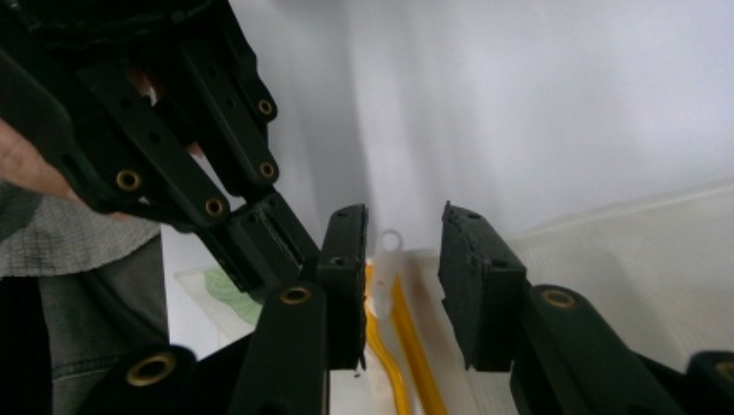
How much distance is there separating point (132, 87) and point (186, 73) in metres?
0.021

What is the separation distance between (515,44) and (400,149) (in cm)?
7.9

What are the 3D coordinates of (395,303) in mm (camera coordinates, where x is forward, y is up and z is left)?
(169, -43, -13)

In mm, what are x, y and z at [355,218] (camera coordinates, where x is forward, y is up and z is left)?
(96, -3, 3)

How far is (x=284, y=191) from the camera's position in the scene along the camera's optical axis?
0.620 ft

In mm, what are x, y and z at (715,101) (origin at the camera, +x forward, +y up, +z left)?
(171, 49, -159)

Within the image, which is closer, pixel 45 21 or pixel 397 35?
pixel 45 21

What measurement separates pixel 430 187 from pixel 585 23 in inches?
4.49

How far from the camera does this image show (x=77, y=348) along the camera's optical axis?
0.267 m

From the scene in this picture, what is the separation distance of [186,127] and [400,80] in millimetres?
109

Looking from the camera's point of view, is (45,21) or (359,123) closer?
(45,21)

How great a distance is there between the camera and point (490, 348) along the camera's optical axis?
2.92 inches

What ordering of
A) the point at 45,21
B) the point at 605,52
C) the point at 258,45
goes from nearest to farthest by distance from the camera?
the point at 45,21
the point at 605,52
the point at 258,45

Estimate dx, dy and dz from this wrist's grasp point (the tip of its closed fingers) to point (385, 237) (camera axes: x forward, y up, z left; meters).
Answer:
(0.065, -0.008, 0.000)

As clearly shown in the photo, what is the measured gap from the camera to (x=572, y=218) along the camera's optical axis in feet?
0.552

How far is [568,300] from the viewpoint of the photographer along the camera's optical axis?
0.067 metres

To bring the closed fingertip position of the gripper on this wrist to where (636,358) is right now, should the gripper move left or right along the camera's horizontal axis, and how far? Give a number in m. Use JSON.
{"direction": "right", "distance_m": 0.029}

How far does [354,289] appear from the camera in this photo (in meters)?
0.074

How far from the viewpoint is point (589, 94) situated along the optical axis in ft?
0.586

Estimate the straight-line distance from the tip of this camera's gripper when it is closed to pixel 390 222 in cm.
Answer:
6.6

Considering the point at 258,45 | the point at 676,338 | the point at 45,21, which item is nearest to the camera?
the point at 45,21

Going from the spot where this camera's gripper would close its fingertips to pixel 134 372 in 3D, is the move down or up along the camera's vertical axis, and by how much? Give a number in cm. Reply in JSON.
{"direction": "down", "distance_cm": 1.7}

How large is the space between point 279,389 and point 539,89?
0.601 feet

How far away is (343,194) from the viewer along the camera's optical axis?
0.185 metres

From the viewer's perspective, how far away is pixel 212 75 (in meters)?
0.121

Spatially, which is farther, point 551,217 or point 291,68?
point 291,68
